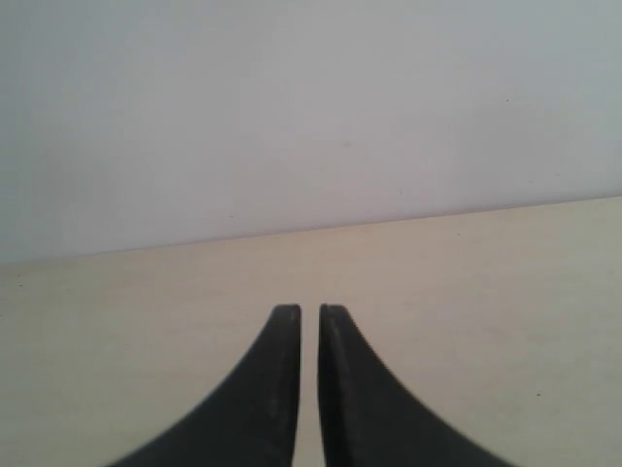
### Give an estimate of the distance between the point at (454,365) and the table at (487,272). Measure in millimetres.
Just about 175mm.

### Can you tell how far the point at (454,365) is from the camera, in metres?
Close to 0.428m.

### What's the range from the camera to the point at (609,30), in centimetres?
About 65.5cm.

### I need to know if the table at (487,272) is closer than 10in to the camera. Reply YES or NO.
NO

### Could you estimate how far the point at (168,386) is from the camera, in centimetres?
It's about 42.7cm away.

